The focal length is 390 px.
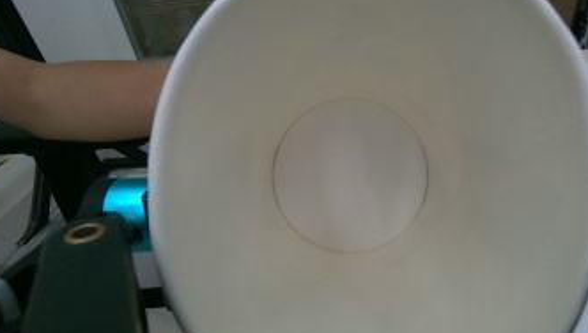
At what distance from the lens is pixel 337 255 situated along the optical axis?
10.5 centimetres

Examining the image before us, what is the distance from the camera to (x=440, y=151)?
0.320 ft

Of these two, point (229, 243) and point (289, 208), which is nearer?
point (229, 243)

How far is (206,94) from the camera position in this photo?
7.4 centimetres

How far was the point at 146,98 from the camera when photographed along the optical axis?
1.342ft

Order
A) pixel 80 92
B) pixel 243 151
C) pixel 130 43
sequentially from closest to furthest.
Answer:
1. pixel 243 151
2. pixel 80 92
3. pixel 130 43

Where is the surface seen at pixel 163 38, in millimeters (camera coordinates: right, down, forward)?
(-887, -880, 2718)

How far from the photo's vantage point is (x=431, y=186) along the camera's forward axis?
0.10 metres

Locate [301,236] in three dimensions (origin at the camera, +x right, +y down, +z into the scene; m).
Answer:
(0.002, 0.020, 0.108)

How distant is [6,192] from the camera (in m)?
1.54

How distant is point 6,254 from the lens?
1.29m

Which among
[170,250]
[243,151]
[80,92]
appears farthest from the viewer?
[80,92]

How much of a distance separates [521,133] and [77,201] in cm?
60.0

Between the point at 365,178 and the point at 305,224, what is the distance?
2.1cm

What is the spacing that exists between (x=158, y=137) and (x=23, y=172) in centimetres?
189.7

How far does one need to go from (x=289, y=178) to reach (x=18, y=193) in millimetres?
1834

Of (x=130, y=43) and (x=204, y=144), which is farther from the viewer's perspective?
(x=130, y=43)

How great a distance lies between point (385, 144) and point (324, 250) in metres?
0.03

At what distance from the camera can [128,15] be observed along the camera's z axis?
2590 mm

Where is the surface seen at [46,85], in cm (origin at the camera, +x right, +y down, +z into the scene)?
(-25.3, -8.3, 41.4)

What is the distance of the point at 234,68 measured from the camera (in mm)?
77

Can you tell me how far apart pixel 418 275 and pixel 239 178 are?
4.8 centimetres
